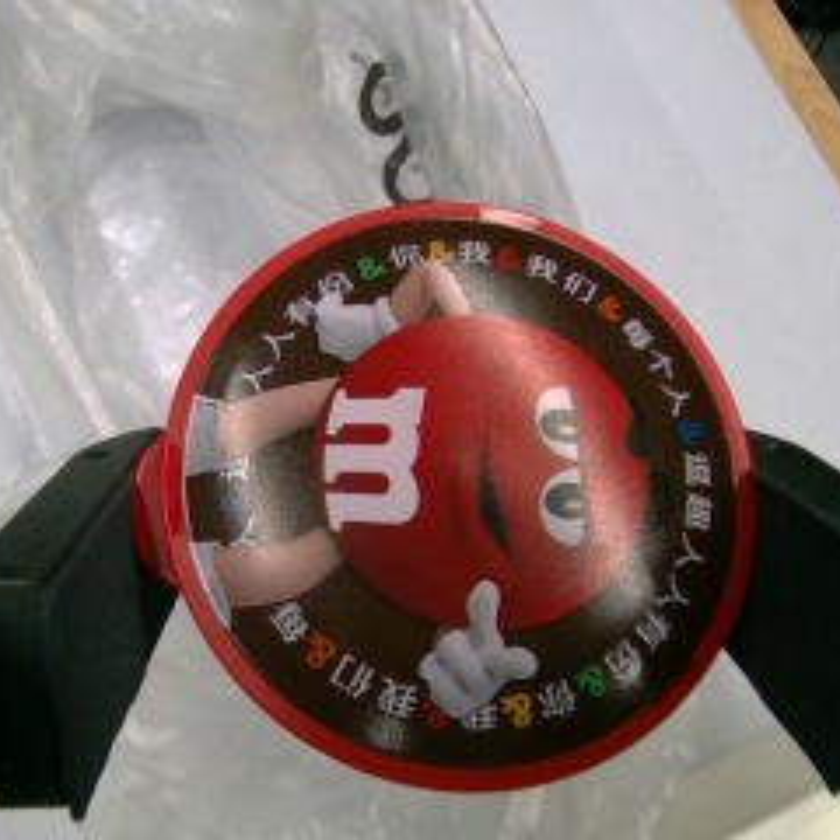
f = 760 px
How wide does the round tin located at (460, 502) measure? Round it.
6 centimeters
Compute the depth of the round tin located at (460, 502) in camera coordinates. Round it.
8 centimeters
